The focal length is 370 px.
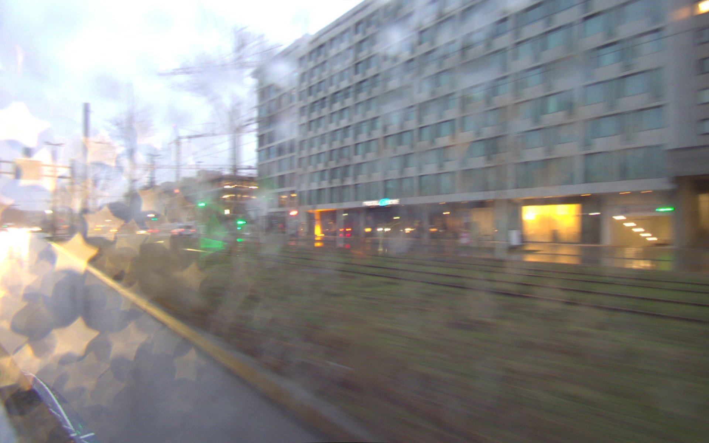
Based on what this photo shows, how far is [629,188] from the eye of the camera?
28.3 metres

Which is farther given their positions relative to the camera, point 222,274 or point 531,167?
point 531,167

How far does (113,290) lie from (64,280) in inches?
114

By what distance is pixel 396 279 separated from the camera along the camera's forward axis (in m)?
8.85

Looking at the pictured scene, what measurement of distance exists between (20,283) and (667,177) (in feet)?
118

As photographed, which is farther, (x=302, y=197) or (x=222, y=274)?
(x=302, y=197)

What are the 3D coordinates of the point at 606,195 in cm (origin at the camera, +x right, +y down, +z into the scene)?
(2181, -202, 3126)

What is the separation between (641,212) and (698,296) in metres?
28.9

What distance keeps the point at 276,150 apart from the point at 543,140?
51.3 metres

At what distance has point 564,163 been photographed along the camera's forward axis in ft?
105

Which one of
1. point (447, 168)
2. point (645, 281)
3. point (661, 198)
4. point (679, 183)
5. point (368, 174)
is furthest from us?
point (368, 174)

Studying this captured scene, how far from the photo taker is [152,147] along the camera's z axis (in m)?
15.8

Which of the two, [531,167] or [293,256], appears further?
[531,167]

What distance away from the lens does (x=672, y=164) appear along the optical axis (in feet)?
79.3

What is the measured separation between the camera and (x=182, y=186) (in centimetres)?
4514

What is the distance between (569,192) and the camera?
3137 centimetres

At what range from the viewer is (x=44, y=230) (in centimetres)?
7179

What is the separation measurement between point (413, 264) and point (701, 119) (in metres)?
38.7

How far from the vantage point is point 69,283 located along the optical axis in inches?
371

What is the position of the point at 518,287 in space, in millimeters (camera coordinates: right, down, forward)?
(3567, 1374, 7754)

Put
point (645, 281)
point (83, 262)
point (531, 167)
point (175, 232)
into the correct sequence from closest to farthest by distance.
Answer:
point (645, 281), point (83, 262), point (531, 167), point (175, 232)

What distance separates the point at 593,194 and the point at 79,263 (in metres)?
36.3

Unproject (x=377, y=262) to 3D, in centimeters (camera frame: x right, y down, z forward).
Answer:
(100, 147, 1311)
